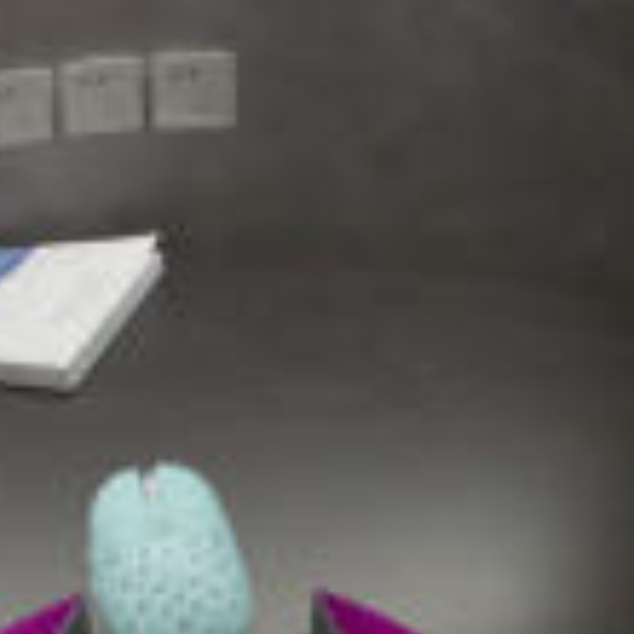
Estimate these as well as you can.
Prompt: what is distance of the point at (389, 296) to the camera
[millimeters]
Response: The camera is 503 millimeters from the point at (389, 296).

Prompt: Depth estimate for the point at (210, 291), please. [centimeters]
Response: 47.3 centimeters.

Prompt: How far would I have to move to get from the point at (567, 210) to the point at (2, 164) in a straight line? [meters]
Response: That's roughly 0.755 meters.

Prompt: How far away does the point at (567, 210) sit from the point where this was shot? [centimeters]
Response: Roughly 67.4 centimeters from the viewpoint.

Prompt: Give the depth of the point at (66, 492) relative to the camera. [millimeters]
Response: 223 millimeters from the camera.

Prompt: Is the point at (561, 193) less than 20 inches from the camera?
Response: nope

